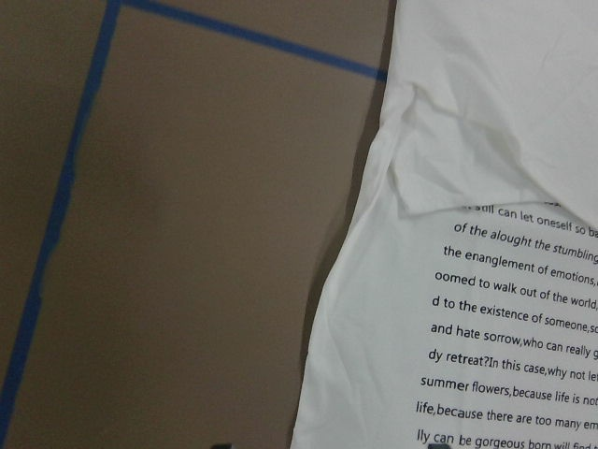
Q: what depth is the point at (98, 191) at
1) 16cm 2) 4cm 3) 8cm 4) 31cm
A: 4
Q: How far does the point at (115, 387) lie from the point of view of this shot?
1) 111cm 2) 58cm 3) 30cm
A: 3
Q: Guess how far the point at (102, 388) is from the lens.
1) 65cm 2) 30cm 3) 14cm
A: 2
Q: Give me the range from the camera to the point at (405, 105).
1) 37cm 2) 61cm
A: 1
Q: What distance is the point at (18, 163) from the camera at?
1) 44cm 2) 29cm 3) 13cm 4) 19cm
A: 2
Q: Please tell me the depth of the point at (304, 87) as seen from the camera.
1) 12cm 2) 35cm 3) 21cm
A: 2
